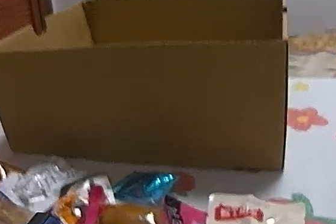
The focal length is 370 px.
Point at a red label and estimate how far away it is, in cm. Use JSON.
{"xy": [239, 213], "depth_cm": 27.2}
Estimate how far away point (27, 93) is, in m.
0.329
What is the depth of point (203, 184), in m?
0.320
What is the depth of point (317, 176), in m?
0.318
